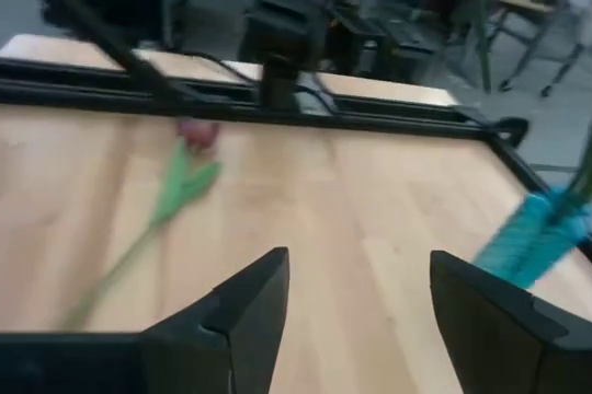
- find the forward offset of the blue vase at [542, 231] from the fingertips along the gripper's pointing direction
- 162 mm
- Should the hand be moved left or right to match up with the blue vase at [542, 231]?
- Right
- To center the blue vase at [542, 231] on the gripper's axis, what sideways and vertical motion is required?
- Right by 164 mm / down by 70 mm
